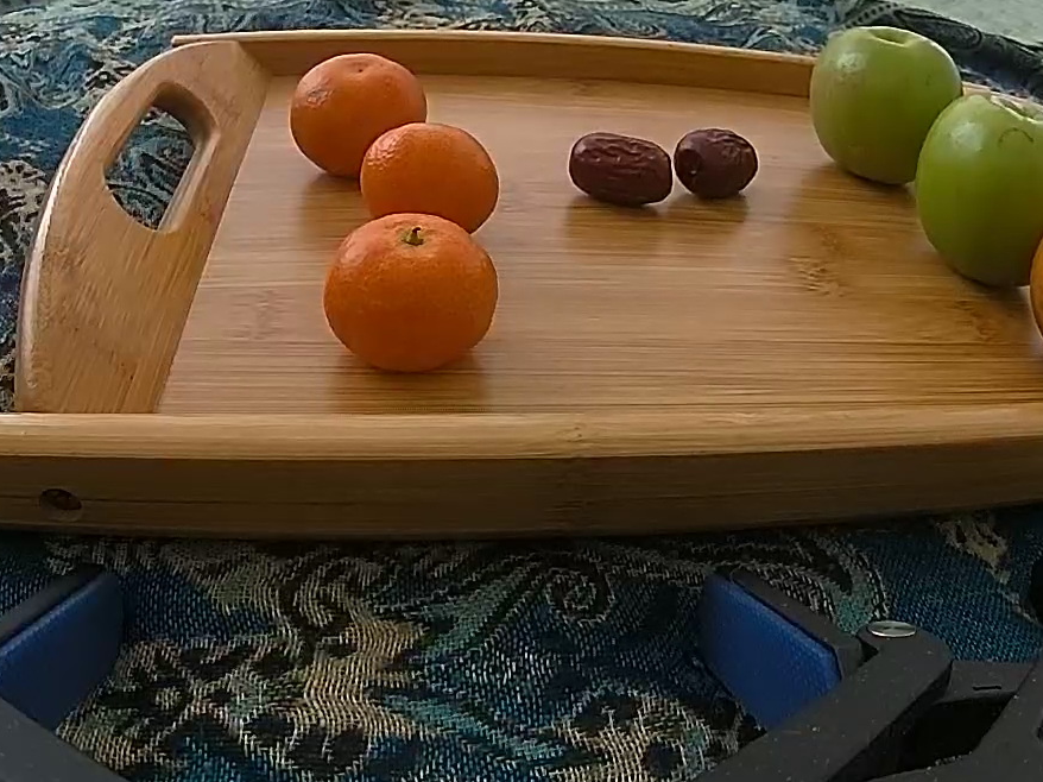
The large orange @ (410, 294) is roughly 3.6 cm across.
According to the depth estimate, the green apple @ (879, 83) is 25.4 cm from the camera.
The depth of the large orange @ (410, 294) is 17.5 cm.
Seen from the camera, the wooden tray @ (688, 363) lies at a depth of 19.6 cm.
